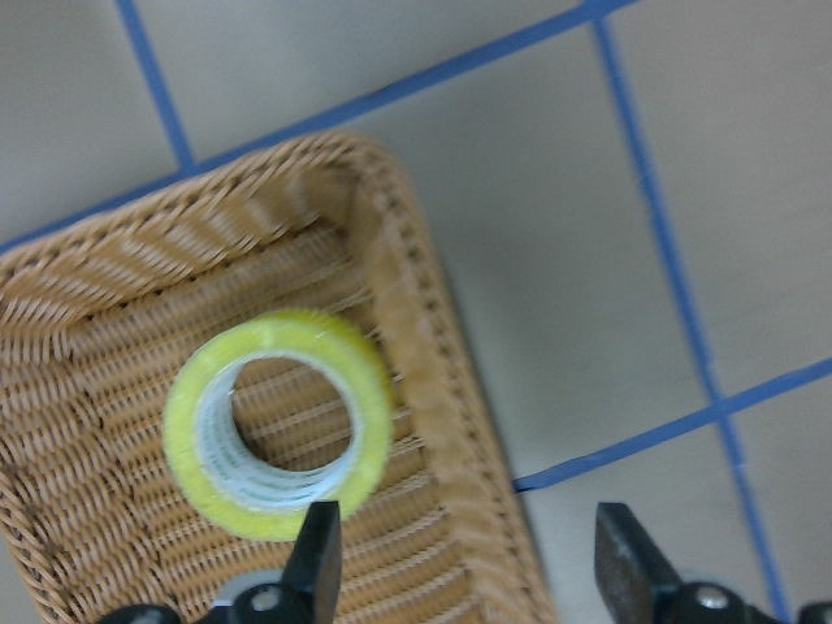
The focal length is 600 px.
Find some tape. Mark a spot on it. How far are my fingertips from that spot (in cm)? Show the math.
Where the fingertips would meet: at (466, 530), depth ≈ 16.0 cm
Tape: at (255, 499), depth ≈ 32.4 cm
Ahead = object depth - fingertip depth = 32.4 - 16.0 = 16.4 cm
Right of the fingertips ≈ -10.1 cm
Down from the fingertips ≈ 4.3 cm
Total distance = √(ahead² + right² + down²) = √(16.4² + (-10.1)² + 4.3²) = 19.7 cm
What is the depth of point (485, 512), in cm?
30.8
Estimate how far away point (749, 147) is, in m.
0.37
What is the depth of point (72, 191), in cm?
37.3
